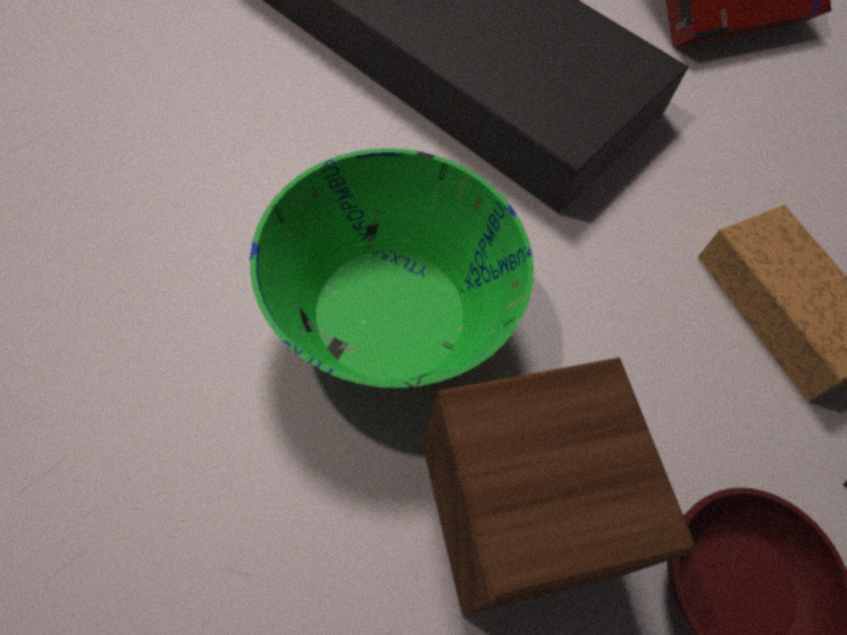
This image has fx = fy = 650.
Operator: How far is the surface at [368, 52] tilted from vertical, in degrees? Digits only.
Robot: 0
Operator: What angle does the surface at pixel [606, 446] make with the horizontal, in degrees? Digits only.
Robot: 0
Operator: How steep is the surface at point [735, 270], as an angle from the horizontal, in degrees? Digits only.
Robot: 90
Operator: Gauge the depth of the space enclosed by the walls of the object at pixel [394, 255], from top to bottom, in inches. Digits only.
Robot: 1.7
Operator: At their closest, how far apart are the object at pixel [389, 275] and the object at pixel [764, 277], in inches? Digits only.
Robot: 3.9
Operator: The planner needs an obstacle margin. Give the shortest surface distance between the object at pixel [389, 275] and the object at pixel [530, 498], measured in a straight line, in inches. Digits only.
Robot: 0.3
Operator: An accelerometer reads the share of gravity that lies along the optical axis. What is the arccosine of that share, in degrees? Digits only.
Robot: 29
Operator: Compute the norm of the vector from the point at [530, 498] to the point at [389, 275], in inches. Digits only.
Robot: 5.1
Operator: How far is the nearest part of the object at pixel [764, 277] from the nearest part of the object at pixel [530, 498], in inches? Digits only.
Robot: 3.8
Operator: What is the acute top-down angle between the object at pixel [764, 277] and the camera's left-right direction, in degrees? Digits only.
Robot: 65
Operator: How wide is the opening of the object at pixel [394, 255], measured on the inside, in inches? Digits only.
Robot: 3.9
